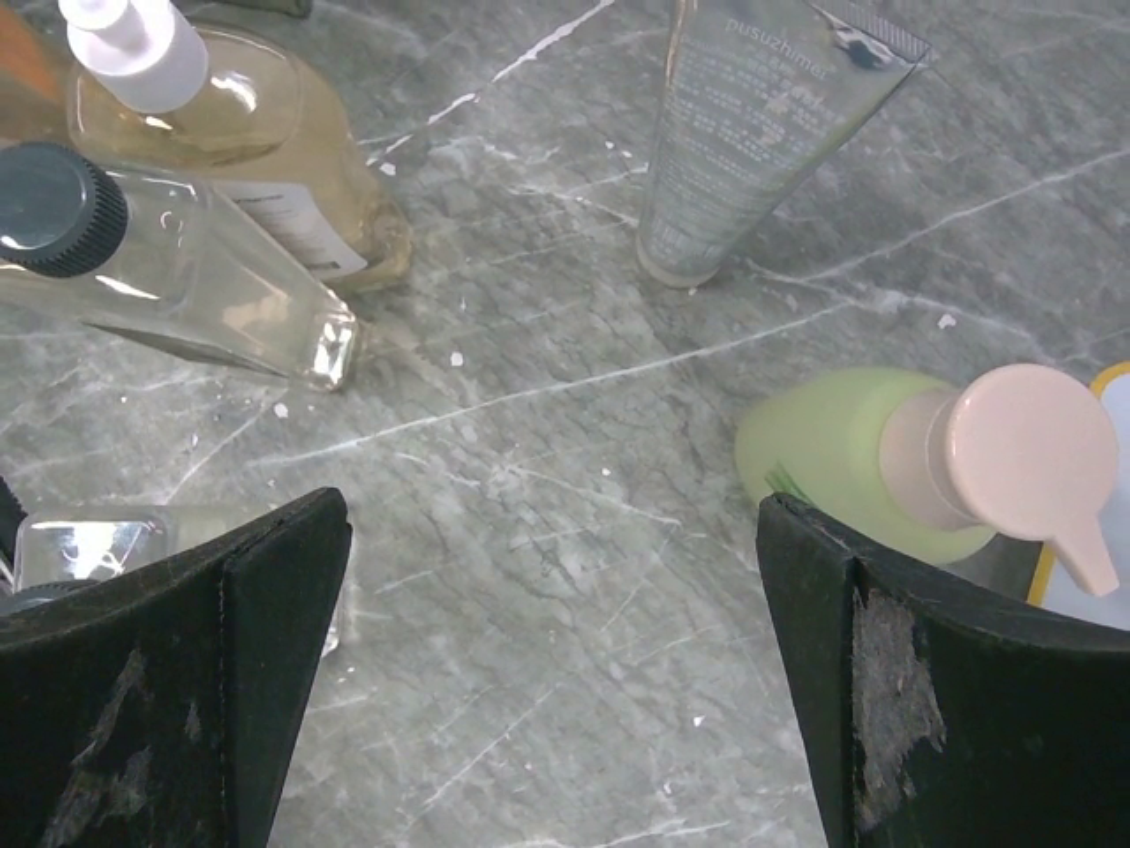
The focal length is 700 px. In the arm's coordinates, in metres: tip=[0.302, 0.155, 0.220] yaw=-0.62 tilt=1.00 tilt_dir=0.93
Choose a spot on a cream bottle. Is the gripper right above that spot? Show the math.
Cream bottle: at (209, 101)
Where the gripper would land: (561, 500)
Offset right in the image ≈ -0.112 m
Offset up in the image ≈ 0.122 m
Image right, in the arm's axes = (cos(yaw), sin(yaw)) = (cos(-0.62), sin(-0.62)) = (0.814, -0.581)
Image up, in the arm's axes = (-sin(yaw), cos(yaw)) = (0.581, 0.814)
Move = offset right · image right + offset up · image up = -0.112 · (0.814, -0.581) + 0.122 · (0.581, 0.814) = (-0.020, 0.164) m
Goal = tip + move = (0.302, 0.155) + (-0.020, 0.164) = (0.282, 0.319) m
Length of the move = √((-0.020)² + 0.164²) = 0.165 m
Lined up (within 0.02 m)? 0.165 ≥ 0.02, so no
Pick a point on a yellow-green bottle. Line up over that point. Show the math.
Yellow-green bottle: at (927, 467)
Where the gripper would land: (561, 500)
Offset right in the image ≈ 0.107 m
Offset up in the image ≈ 0.009 m
Image right, in the arm's axes = (cos(yaw), sin(yaw)) = (cos(-0.62), sin(-0.62)) = (0.814, -0.581)
Image up, in the arm's axes = (-sin(yaw), cos(yaw)) = (0.581, 0.814)
Move = offset right · image right + offset up · image up = 0.107 · (0.814, -0.581) + 0.009 · (0.581, 0.814) = (0.092, -0.055) m
Goal = tip + move = (0.302, 0.155) + (0.092, -0.055) = (0.394, 0.100) m
Length of the move = √(0.092² + (-0.055)²) = 0.107 m
Lined up before the move (within 0.02 m)? 0.107 ≥ 0.02, so no
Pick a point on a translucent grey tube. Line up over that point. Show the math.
Translucent grey tube: at (774, 80)
Where the gripper would land: (561, 500)
Offset right in the image ≈ 0.065 m
Offset up in the image ≈ 0.128 m
Image right, in the arm's axes = (cos(yaw), sin(yaw)) = (cos(-0.62), sin(-0.62)) = (0.814, -0.581)
Image up, in the arm's axes = (-sin(yaw), cos(yaw)) = (0.581, 0.814)
Move = offset right · image right + offset up · image up = 0.065 · (0.814, -0.581) + 0.128 · (0.581, 0.814) = (0.127, 0.066) m
Goal = tip + move = (0.302, 0.155) + (0.127, 0.066) = (0.429, 0.221) m
Length of the move = √(0.127² + 0.066²) = 0.143 m
Lined up before the move (within 0.02 m)? 0.143 ≥ 0.02, so no
